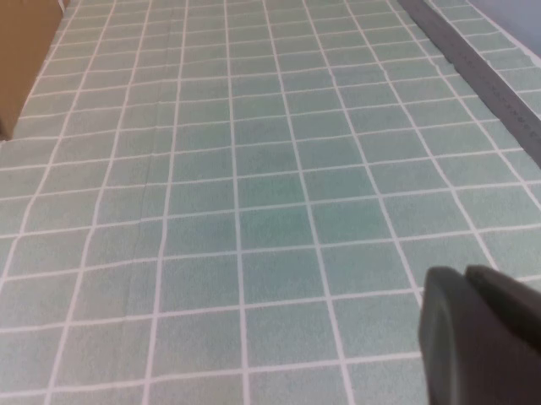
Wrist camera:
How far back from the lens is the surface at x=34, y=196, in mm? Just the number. 379
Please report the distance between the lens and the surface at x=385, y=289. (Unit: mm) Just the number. 290
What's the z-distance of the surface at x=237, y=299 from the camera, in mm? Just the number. 291
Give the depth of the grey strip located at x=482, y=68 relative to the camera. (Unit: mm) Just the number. 485
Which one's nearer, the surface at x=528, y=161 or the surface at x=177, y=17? surface at x=528, y=161
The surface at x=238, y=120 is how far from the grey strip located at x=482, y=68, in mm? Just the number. 238
